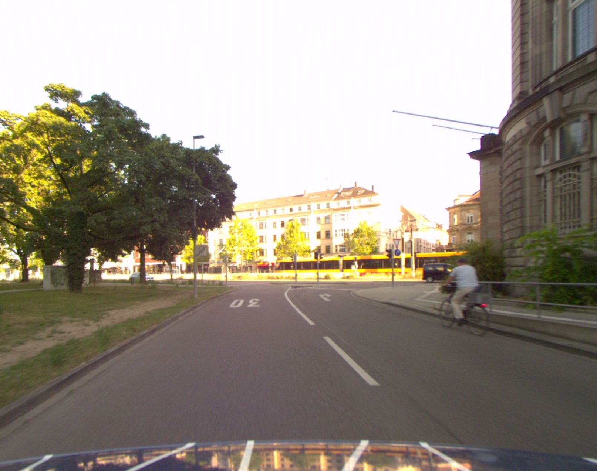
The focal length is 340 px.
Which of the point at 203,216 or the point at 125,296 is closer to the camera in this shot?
the point at 125,296

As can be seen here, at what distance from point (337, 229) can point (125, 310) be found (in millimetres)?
66901

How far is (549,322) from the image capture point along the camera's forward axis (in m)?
8.80

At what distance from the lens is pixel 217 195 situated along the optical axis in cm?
1816

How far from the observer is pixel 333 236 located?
3088 inches

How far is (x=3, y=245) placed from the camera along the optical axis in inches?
941

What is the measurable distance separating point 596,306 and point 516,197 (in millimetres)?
4727

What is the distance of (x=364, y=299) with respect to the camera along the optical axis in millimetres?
17986

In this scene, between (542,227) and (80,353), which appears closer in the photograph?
(80,353)

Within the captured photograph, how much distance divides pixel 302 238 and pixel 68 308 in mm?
63580

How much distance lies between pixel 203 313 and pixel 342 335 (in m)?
6.54

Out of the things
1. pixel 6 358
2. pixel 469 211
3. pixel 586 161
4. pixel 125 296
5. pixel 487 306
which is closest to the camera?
pixel 6 358

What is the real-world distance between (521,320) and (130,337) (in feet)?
31.7

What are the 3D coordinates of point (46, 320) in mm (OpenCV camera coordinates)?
(-7824, 2592, 9197)

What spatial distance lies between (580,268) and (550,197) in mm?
3037

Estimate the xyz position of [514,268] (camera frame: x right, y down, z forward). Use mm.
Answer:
(7724, 1285, 13562)

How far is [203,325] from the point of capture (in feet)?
31.6

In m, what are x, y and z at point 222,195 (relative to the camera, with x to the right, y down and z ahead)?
(-4.24, -2.11, 17.94)

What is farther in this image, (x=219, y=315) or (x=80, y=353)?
(x=219, y=315)

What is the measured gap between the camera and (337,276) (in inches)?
1853

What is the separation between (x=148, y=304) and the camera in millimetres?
14681

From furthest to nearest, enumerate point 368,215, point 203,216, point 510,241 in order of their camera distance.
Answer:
1. point 368,215
2. point 203,216
3. point 510,241

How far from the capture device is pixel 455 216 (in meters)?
71.9
